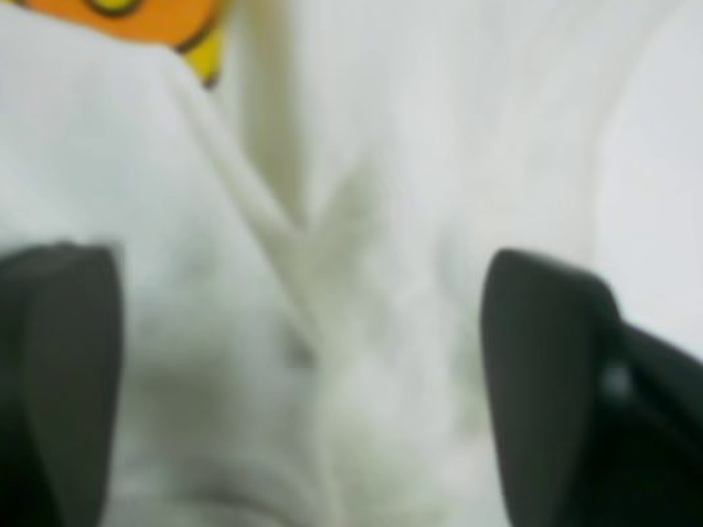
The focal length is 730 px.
Prompt: Distance of the spot at pixel <654, 12> from the lens? Answer in metres.
Response: 0.213

Prompt: Camera-to-spot at pixel <514, 27> range? Answer in metres.
Response: 0.191

Prompt: What's the camera's distance to the spot at pixel <487, 15>? Answer in metres.
Response: 0.184

Prompt: Straight-line distance, the spot at pixel <438, 479> to the spot at pixel <487, 15>? Answer in metres.
Response: 0.111

Prompt: Along the viewing direction, how far away is the spot at pixel <438, 479>? Answer in metres.
Response: 0.159

Prompt: Calculate the distance from the spot at pixel <507, 166> to the spot at pixel <518, 227>. Answer in metres.
Response: 0.015

Prompt: Depth reading at the spot at pixel <507, 166>? Answer in metres.
Response: 0.187

